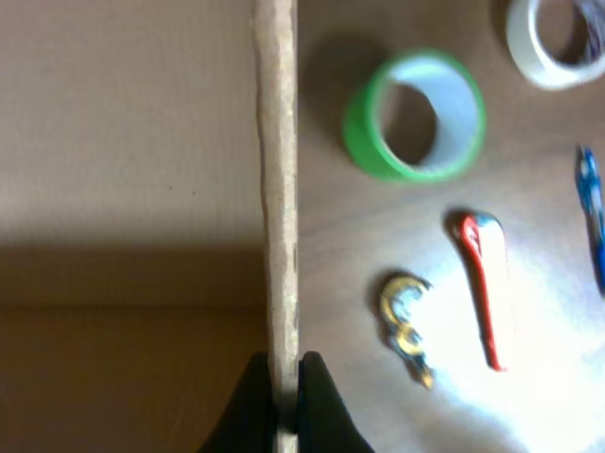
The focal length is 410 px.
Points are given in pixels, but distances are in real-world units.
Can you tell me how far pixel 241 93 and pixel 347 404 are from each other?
277 mm

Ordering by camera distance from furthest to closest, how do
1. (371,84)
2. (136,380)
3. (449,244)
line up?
(449,244), (371,84), (136,380)

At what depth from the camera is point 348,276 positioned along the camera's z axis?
1.099 feet

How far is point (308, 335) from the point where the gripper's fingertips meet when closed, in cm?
24.2

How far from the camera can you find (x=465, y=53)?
347 millimetres

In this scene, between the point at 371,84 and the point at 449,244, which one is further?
the point at 449,244

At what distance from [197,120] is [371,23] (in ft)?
0.731

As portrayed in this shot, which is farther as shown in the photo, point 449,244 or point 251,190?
point 449,244

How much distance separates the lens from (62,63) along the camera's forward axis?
156 mm

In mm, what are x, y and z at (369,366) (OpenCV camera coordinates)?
(56, 118, 344)

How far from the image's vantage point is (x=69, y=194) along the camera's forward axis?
0.172 metres

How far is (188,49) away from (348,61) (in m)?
0.196

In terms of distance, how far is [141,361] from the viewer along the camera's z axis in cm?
16.0

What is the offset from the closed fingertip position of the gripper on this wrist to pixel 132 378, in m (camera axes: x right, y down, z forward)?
(-0.061, 0.024, 0.058)

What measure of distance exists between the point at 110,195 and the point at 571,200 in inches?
15.31

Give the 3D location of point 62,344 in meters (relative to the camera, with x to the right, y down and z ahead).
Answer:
(-0.101, 0.050, 0.168)

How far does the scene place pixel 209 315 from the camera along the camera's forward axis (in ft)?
0.601

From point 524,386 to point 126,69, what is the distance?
0.411 metres

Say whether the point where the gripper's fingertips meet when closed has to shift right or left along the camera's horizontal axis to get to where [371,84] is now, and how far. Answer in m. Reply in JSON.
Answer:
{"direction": "right", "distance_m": 0.051}

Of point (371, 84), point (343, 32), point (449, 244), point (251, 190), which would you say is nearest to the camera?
point (251, 190)

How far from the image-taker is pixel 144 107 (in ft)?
0.536

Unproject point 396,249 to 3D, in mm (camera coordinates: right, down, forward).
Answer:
(78, 19, 343)

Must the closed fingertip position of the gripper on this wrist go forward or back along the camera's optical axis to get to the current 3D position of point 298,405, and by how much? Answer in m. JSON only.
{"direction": "back", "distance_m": 0.024}

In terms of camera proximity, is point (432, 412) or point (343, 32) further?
point (432, 412)

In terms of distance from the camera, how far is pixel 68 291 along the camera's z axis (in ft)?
0.606

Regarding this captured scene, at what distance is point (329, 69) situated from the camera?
32.2 cm

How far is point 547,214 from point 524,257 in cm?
4.5
